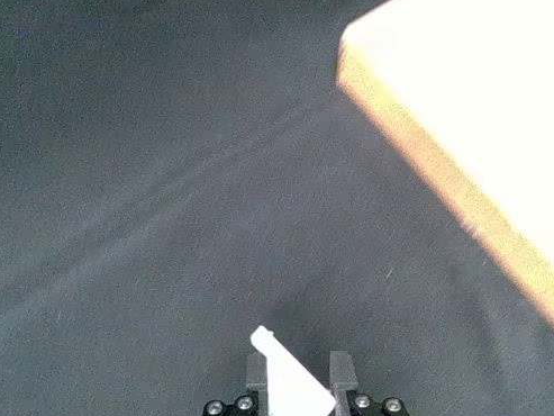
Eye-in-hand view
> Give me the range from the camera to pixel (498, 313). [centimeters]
The depth is 22.2 cm.
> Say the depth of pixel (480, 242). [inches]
The depth is 9.2 in.
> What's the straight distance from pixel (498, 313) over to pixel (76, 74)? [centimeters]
Looks like 28.1 cm.
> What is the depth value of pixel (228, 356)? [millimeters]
Roughly 217 mm.
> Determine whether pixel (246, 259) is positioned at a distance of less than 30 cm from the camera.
Yep.
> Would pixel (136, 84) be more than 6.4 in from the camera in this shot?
Yep.
